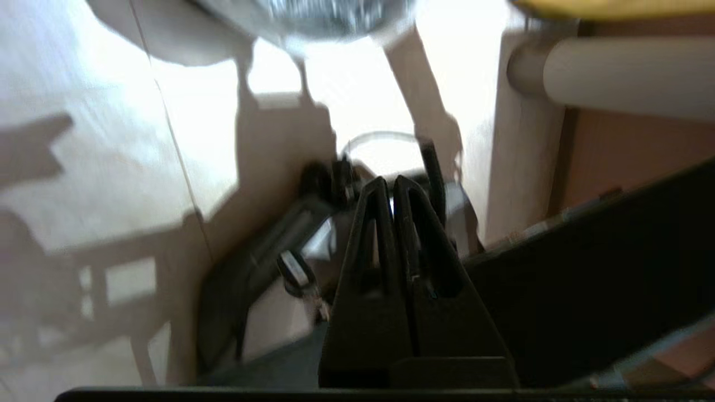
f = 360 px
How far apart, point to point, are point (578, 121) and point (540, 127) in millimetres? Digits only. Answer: 151
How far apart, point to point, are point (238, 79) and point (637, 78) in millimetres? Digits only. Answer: 768
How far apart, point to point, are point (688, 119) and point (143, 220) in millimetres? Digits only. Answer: 1002
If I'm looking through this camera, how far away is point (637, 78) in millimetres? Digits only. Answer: 727
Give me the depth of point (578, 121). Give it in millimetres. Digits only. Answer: 1166
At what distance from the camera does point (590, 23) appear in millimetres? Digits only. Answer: 1010
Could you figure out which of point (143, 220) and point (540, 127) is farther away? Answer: point (540, 127)
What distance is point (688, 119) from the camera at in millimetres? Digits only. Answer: 708
